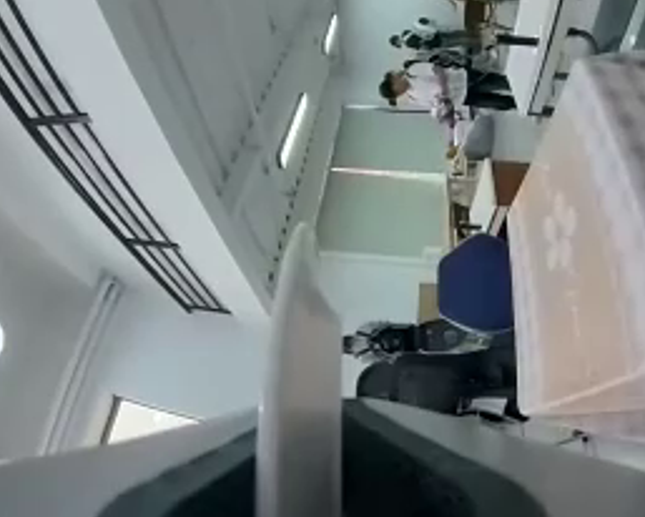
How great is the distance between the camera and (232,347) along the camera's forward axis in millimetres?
4385

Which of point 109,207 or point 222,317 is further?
point 222,317

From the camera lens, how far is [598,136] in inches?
21.89

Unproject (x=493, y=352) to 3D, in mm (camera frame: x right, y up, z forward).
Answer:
(710, -407, 1509)

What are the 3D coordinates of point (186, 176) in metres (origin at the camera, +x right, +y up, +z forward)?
(-0.832, 0.485, 2.221)

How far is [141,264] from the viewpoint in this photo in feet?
12.454

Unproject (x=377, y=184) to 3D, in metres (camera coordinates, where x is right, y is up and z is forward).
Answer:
(0.812, 1.080, 5.464)

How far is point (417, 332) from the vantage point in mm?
3189

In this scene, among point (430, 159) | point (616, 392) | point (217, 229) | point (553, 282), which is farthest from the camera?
point (430, 159)

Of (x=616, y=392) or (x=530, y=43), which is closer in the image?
(x=616, y=392)

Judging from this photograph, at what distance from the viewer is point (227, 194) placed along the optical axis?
3122 millimetres

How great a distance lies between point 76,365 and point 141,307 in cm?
108.5

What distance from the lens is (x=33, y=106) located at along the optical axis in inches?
81.99

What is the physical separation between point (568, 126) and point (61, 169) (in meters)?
3.206

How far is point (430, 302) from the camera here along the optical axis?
4.290m

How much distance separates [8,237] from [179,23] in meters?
3.376

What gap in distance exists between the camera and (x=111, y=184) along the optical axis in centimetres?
271.0

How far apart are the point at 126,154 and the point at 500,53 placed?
4480 millimetres

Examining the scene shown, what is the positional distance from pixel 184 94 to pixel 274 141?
5.515 ft

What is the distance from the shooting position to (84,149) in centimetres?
239.0

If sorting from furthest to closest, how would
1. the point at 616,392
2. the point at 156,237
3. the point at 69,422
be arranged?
the point at 69,422 > the point at 156,237 > the point at 616,392

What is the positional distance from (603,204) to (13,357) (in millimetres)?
5512

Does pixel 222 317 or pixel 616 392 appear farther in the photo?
pixel 222 317
